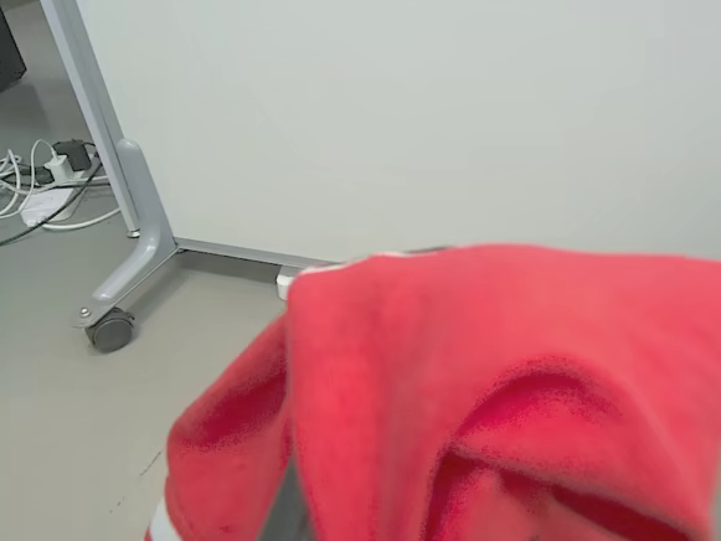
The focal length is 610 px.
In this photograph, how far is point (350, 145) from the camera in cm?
73.1

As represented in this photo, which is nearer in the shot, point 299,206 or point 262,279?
point 299,206

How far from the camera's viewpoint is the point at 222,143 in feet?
2.657

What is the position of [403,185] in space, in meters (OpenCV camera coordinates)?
(0.052, -0.103, 0.734)

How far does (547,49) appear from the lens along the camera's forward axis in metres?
0.574

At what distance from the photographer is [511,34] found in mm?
579

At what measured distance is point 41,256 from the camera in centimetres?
111.4

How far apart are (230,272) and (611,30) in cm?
67.5

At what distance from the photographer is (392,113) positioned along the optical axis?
2.239 ft

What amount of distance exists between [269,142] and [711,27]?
50.2 centimetres

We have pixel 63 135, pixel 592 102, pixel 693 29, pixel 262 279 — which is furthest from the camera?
pixel 63 135

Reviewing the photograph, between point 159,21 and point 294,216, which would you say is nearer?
point 159,21

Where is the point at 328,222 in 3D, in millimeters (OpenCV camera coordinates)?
(-44, -64, 820)

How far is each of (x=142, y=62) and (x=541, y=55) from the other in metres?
0.497

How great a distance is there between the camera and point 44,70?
2.096m

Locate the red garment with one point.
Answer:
(508,386)

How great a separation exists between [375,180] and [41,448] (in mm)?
524

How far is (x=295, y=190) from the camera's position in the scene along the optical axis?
0.808 metres
